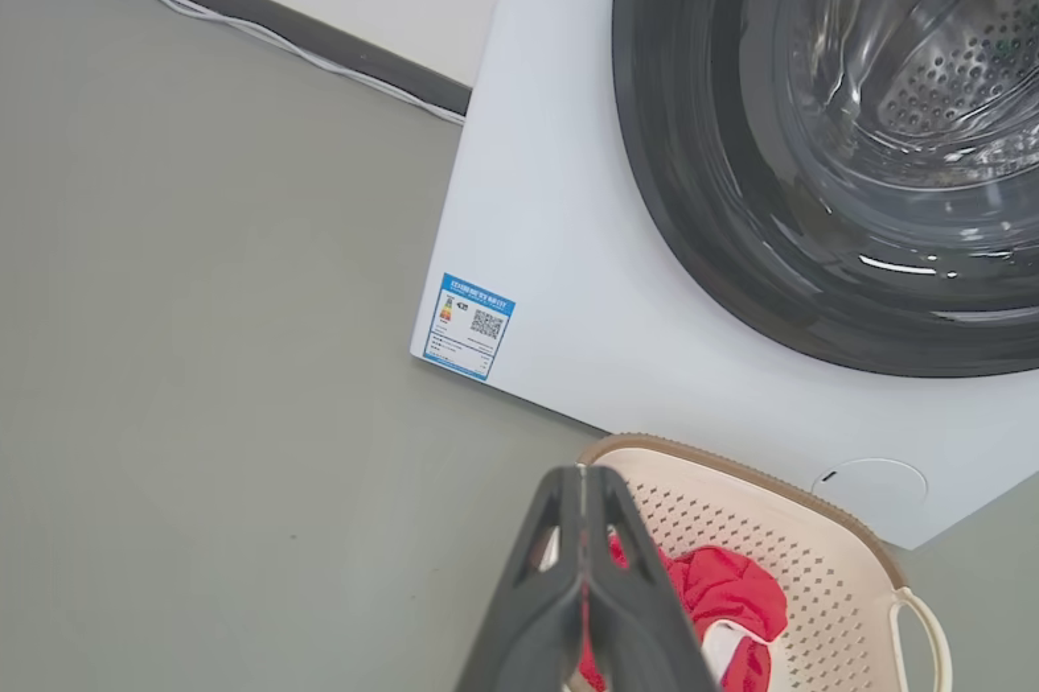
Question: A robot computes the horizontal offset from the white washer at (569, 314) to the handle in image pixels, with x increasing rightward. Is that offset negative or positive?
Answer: positive

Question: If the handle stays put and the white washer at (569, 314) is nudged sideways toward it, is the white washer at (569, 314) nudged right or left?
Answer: right

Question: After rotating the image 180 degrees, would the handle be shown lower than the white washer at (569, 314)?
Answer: no

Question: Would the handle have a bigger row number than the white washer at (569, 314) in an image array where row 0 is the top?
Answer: yes

